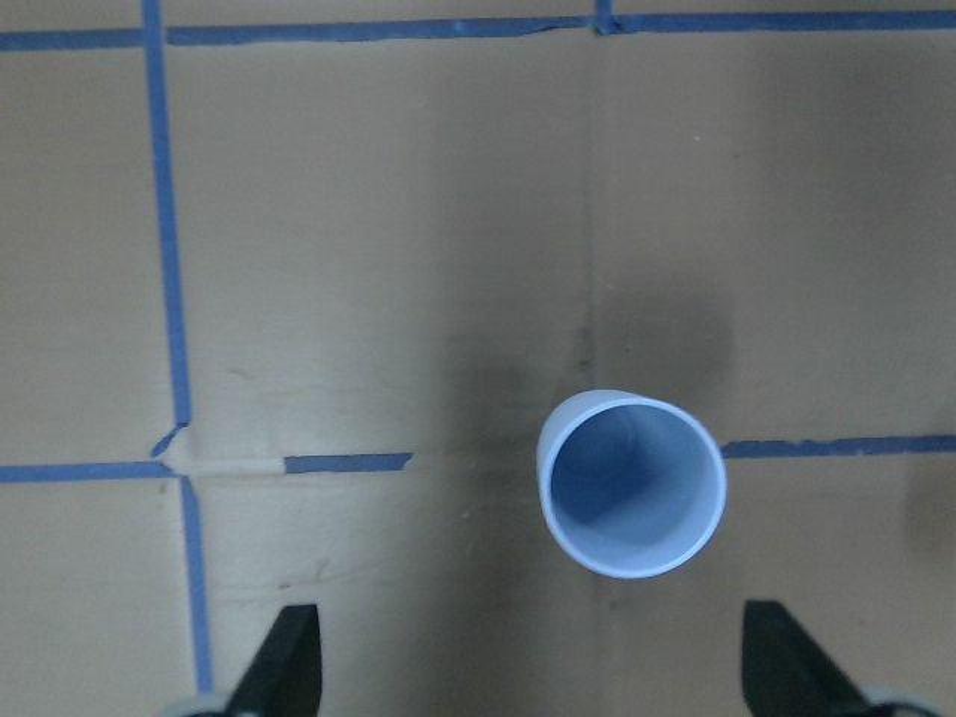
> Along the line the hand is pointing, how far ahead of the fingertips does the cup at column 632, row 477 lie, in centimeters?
22.7 cm
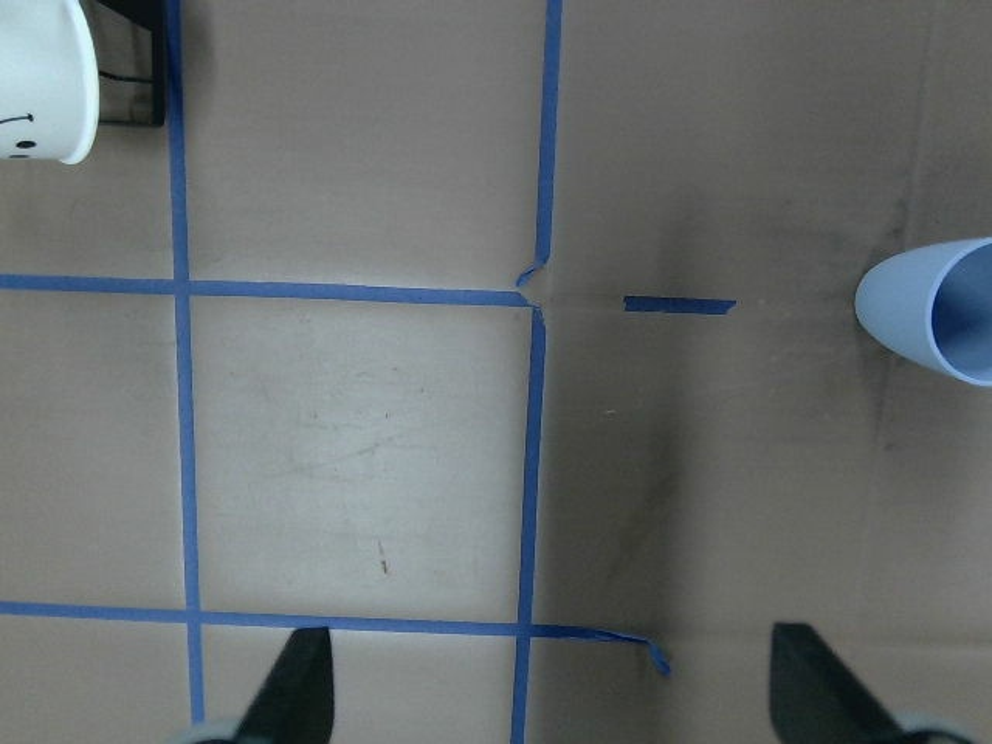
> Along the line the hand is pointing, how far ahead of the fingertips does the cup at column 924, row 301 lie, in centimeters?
22.6 cm
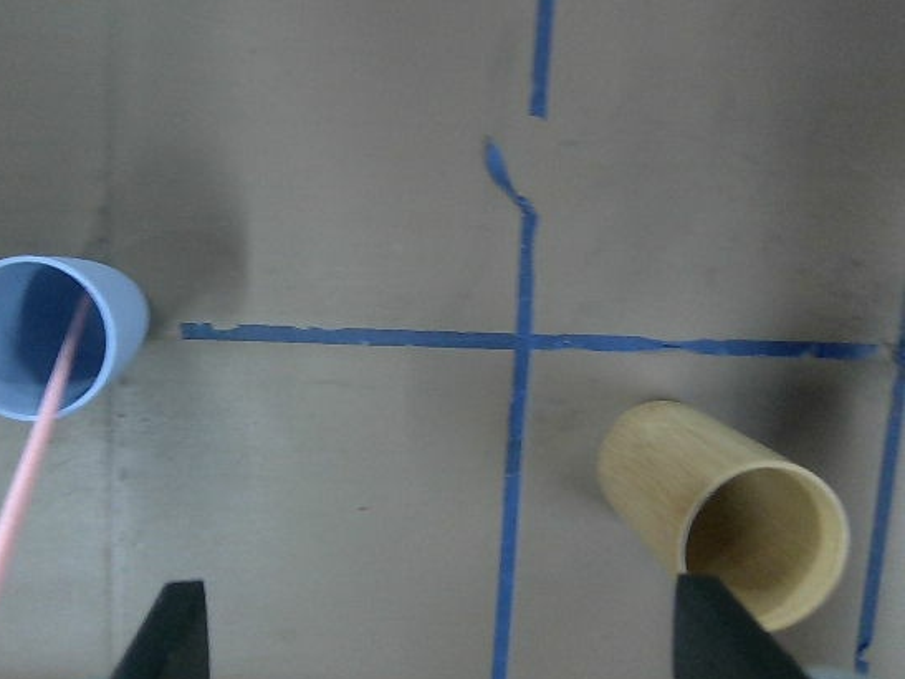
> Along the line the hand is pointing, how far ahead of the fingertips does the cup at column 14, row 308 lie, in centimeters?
28.5 cm
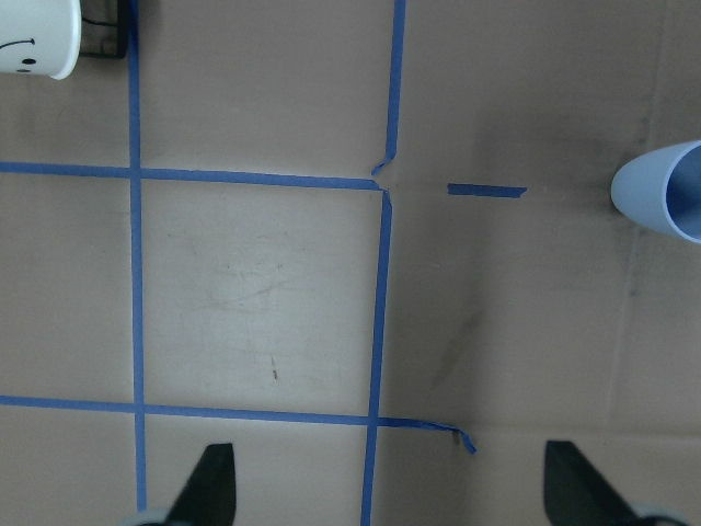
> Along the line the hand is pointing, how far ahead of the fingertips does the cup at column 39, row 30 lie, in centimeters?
20.7 cm
